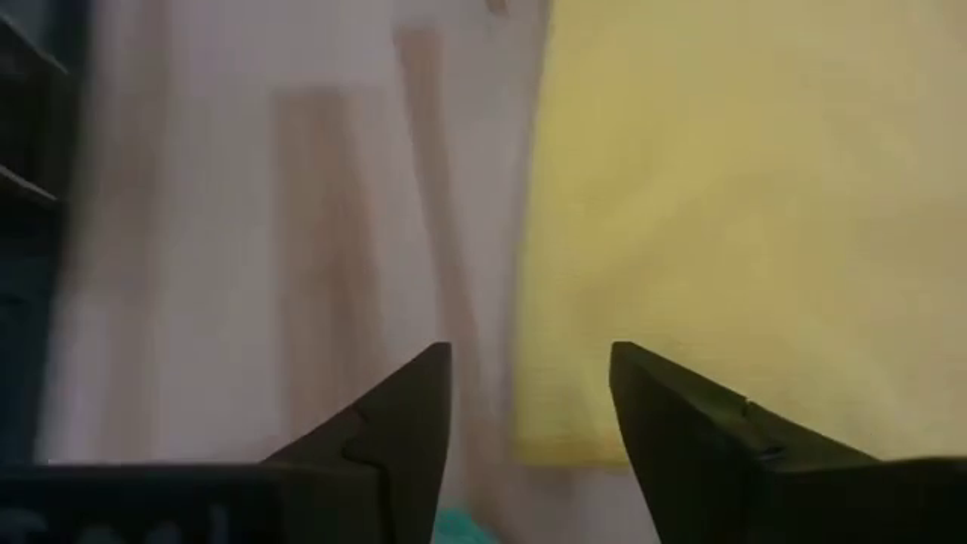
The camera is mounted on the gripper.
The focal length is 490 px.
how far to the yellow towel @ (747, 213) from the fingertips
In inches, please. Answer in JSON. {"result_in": 3.8}
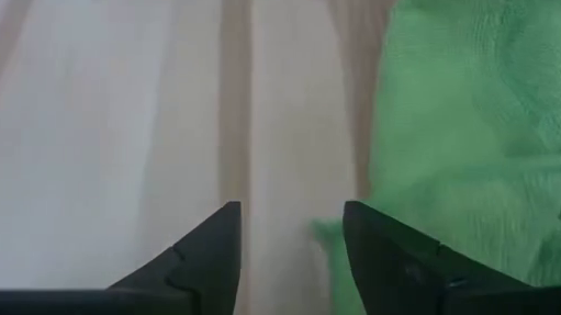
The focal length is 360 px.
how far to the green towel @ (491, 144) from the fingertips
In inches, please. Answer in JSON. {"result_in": 3.5}
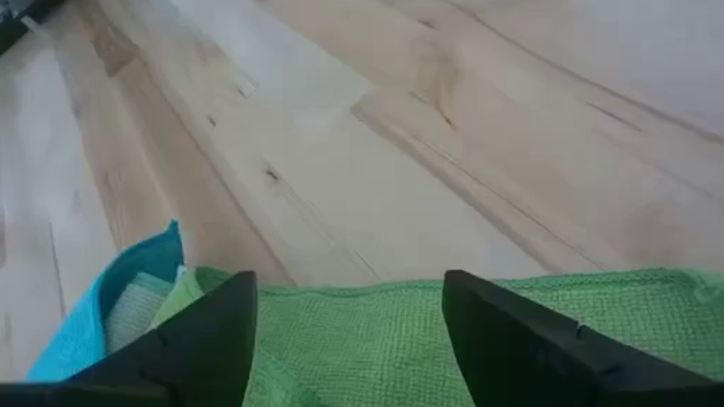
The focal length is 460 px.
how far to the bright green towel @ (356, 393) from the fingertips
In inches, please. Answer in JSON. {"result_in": 2.4}
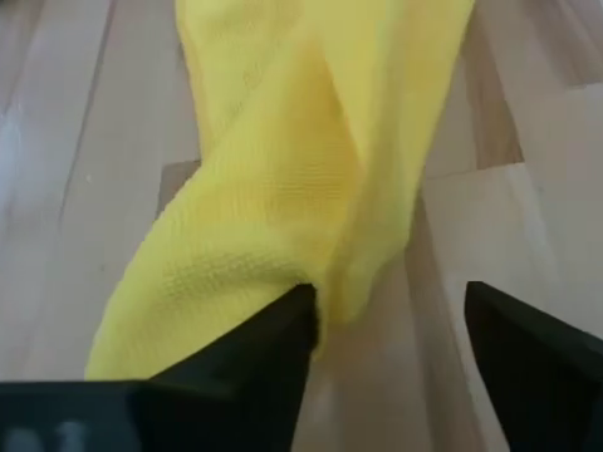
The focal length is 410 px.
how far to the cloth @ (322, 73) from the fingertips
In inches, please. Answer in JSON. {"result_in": 3.2}
